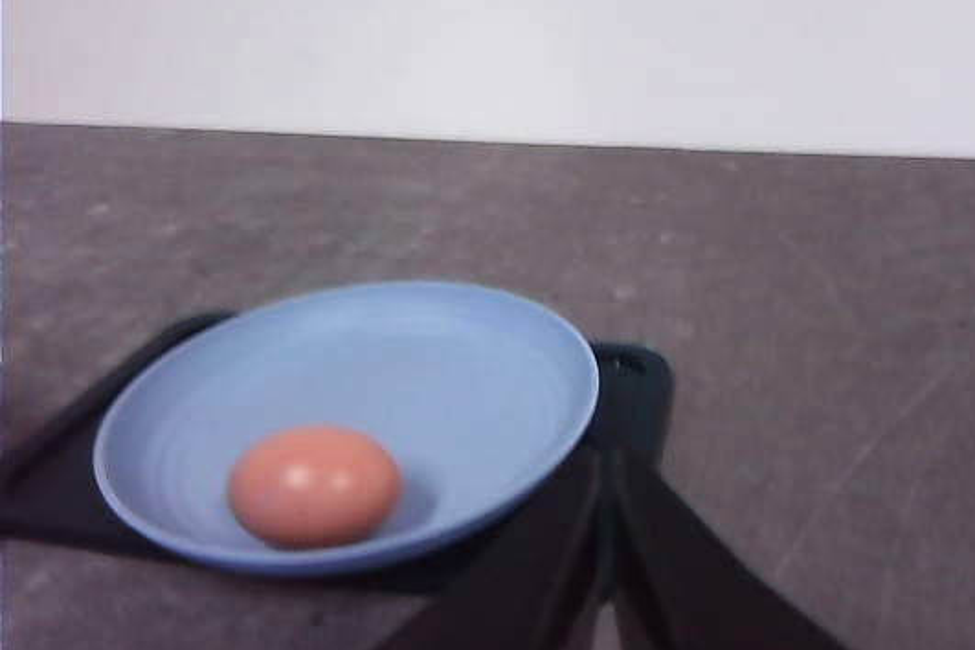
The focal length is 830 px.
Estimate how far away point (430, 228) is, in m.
0.58
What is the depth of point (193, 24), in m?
0.77
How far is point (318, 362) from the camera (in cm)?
40.7
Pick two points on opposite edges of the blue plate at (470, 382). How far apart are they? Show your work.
Real size ≈ 19.0 cm
Edges: (101, 491), (596, 367)
Size in pixels = √((596 - 101)² + (491 - 367)²) = 510 px
